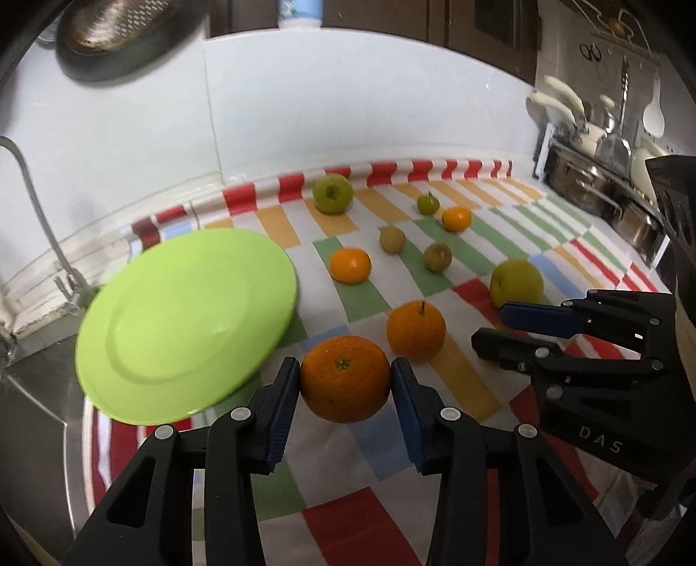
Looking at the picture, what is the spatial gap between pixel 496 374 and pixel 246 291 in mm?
208

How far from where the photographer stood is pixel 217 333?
0.184 meters

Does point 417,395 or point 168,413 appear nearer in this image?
point 417,395

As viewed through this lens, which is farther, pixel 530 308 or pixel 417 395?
pixel 530 308

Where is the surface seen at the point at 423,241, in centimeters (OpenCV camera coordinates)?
(8.5, -6.0, 27.9)

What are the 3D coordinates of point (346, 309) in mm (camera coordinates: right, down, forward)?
(1, 10, 210)

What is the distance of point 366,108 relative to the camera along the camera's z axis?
0.311 m

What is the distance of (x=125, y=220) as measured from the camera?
0.259m

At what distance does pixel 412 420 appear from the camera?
0.259 ft

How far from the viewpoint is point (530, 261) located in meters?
0.262

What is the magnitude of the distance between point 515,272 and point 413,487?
172mm

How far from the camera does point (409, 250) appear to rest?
0.265m

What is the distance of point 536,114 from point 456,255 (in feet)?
1.808

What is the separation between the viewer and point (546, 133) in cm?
42.0

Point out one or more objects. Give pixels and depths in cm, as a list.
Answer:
- cloth [361,518]: 10.5 cm
- lime-green plate [182,322]: 19.0 cm
- green apple [332,194]: 29.7 cm

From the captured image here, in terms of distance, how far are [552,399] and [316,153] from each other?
0.375 m

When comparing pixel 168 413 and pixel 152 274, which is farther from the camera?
pixel 152 274

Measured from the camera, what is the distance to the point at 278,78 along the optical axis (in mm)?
241
